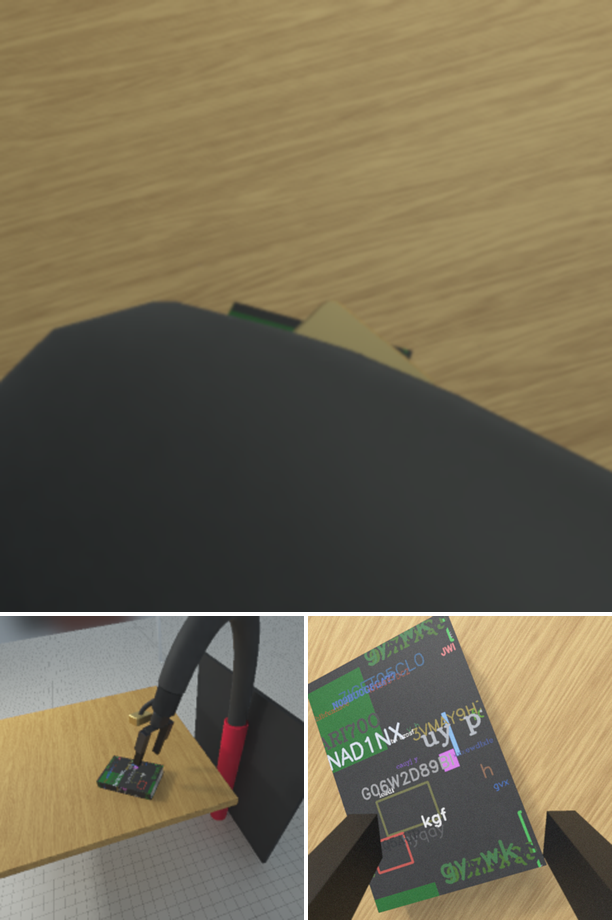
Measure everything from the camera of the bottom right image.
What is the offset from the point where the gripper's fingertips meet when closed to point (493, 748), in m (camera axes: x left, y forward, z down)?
(-0.021, 0.044, -0.043)

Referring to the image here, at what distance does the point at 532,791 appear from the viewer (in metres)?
0.175

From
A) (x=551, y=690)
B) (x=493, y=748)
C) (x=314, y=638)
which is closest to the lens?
(x=493, y=748)

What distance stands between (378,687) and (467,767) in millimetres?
87

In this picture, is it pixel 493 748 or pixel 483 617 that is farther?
pixel 483 617

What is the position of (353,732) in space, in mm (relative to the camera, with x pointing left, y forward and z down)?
(79, 172, -26)

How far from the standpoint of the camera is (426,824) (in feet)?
0.526

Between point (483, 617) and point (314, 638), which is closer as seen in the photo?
point (483, 617)

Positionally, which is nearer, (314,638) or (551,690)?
(551,690)

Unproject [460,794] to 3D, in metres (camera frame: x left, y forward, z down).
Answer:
(0.000, 0.155, 0.018)

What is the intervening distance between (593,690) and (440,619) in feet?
0.390

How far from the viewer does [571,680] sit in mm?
170

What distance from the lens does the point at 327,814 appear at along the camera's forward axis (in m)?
0.212

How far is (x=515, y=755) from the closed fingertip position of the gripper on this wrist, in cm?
9.1

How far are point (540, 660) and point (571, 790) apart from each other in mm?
100

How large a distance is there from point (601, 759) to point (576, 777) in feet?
0.069

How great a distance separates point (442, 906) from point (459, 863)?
0.061m

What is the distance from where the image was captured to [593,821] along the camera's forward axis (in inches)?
6.55

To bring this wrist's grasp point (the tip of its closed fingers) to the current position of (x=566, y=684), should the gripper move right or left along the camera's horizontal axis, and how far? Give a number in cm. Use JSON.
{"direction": "right", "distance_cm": 7.7}

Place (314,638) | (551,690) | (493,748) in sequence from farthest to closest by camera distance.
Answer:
(314,638), (551,690), (493,748)

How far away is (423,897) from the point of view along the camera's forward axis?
16.0 centimetres

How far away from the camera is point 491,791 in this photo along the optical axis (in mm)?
151

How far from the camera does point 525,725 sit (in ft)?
0.579

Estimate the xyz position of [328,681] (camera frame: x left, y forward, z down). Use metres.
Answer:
(0.100, 0.177, -0.067)

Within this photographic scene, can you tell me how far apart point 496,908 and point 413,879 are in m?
0.070

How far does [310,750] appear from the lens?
21.6 cm
